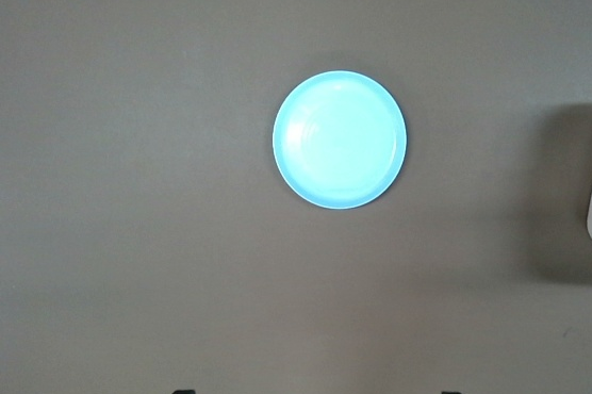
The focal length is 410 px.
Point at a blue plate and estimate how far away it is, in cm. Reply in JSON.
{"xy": [339, 136], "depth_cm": 58.2}
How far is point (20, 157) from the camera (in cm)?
61.2
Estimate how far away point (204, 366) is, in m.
0.677
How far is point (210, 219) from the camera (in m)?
0.622
